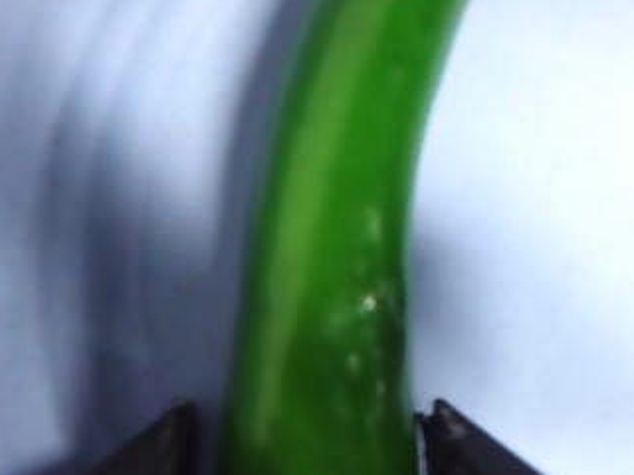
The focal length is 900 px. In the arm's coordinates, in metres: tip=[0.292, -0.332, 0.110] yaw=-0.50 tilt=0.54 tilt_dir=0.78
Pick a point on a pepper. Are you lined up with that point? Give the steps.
Pepper: pixel (329, 311)
Where the gripper would land: (311, 432)
Error right in the image ≈ -0.001 m
Error up in the image ≈ 0.016 m
Image right, in the arm's axes = (cos(yaw), sin(yaw)) = (cos(-0.50), sin(-0.50)) = (0.878, -0.479)
Image up, in the arm's axes = (-sin(yaw), cos(yaw)) = (0.479, 0.878)
Move = error right * image right + error up * image up = -0.001 * (0.878, -0.479) + 0.016 * (0.479, 0.878) = (0.007, 0.015) m
New position = tip + move = (0.292, -0.332) + (0.007, 0.015) = (0.299, -0.317) m
Distance to move = sqrt(0.007^2 + 0.015^2) = 0.017 m
Lined up (within 0.02 m)? 0.017 < 0.02, so yes
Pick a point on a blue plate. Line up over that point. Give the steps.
Blue plate: pixel (60, 32)
Where the gripper would land: (311, 432)
Error right in the image ≈ -0.035 m
Error up in the image ≈ 0.054 m
Image right, in the arm's axes = (cos(yaw), sin(yaw)) = (cos(-0.50), sin(-0.50)) = (0.878, -0.479)
Image up, in the arm's axes = (-sin(yaw), cos(yaw)) = (0.479, 0.878)
Move = error right * image right + error up * image up = -0.035 * (0.878, -0.479) + 0.054 * (0.479, 0.878) = (-0.005, 0.064) m
New position = tip + move = (0.292, -0.332) + (-0.005, 0.064) = (0.287, -0.268) m
Distance to move = sqrt((-0.005)^2 + 0.064^2) = 0.064 m
Already lined up (within 0.02 m)? 0.064 >= 0.02, so no
